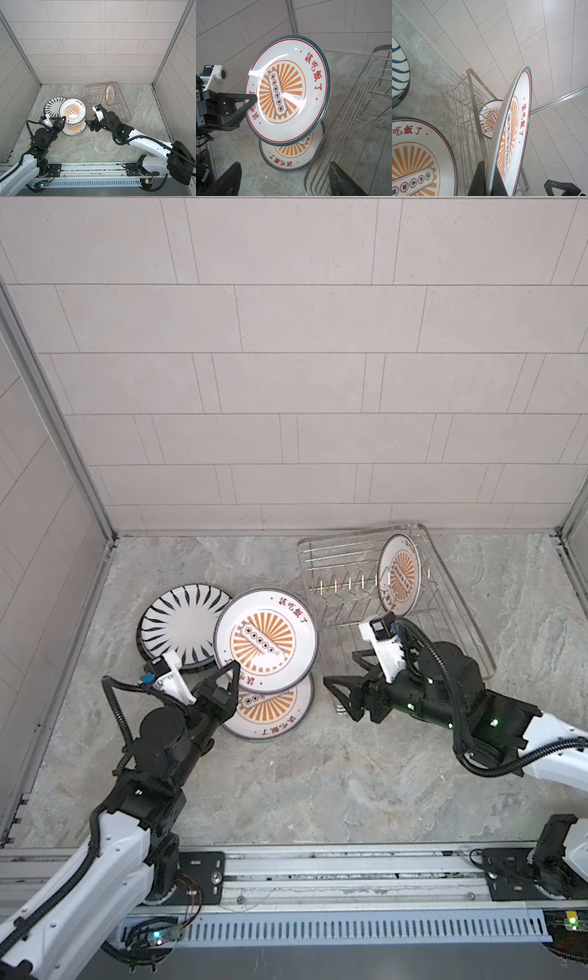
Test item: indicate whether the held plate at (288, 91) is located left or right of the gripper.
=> right
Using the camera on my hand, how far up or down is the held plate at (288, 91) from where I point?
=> up by 1.9cm
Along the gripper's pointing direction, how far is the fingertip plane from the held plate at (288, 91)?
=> 12.4cm
